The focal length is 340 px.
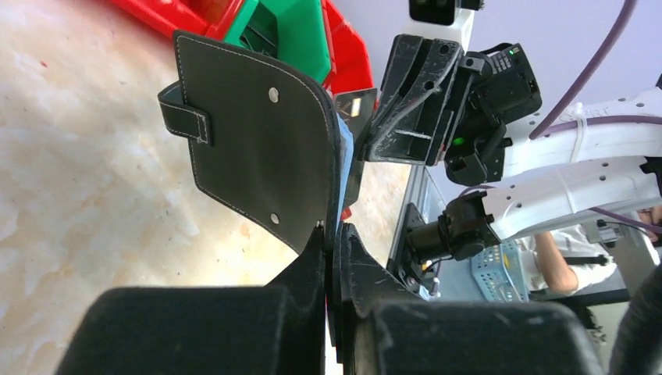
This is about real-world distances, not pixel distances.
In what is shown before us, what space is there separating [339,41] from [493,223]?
0.356 meters

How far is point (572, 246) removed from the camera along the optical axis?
1.293 m

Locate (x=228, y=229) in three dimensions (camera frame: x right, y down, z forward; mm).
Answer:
(-94, 36, 291)

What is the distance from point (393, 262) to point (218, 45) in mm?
438

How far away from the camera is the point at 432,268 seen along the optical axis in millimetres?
604

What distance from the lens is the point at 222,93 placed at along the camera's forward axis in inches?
6.94

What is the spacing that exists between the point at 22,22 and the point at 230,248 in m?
0.205

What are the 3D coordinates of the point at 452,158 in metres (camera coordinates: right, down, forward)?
(0.131, -0.033, 0.381)

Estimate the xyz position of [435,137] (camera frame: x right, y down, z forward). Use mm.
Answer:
(84, -42, 285)

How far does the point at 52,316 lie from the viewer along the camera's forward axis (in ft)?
0.582

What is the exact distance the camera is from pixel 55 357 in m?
0.173

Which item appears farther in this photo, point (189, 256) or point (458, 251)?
point (458, 251)

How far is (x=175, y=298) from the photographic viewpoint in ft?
0.111

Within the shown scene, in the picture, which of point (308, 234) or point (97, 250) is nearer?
point (308, 234)

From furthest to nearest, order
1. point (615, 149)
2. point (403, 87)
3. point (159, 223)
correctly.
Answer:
point (615, 149), point (403, 87), point (159, 223)

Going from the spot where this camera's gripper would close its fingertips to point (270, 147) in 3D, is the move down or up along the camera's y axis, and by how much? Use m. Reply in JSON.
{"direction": "up", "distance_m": 0.039}

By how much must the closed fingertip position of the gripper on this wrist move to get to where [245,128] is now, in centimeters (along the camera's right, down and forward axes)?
(-4.8, -5.0, 2.7)

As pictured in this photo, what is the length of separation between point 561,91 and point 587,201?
0.351 metres

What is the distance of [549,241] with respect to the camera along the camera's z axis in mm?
1331

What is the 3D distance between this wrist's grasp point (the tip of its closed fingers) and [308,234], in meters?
0.020

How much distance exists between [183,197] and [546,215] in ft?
1.494

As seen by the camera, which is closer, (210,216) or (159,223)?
(159,223)

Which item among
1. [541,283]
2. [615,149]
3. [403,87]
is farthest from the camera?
[541,283]

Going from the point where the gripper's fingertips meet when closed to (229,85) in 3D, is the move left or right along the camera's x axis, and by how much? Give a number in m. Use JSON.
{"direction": "left", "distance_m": 0.055}

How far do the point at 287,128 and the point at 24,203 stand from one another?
15.6 cm

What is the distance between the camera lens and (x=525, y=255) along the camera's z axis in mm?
1426

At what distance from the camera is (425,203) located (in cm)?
74.5
